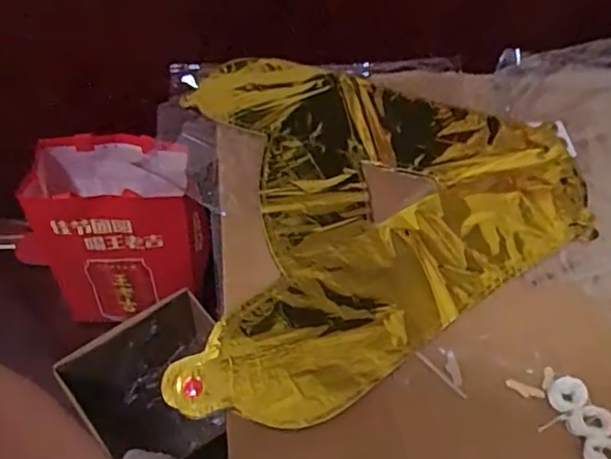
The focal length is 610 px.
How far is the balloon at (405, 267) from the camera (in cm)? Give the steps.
Edge pixels: (166, 401), (563, 141)
Real size ~ 40.9 cm
Size in pixels = sqrt((563 - 166)**2 + (401 - 141)**2) = 475 px
Depth = focal length * real size / size in pixels = 610 * 40.9 / 475 = 52.5 cm
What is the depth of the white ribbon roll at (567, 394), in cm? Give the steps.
Edge pixels: (546, 394), (588, 394)
Real size ~ 3.0 cm
Size in pixels = 588 - 546 = 42 px
Depth = focal length * real size / size in pixels = 610 * 3.0 / 42 = 43.6 cm
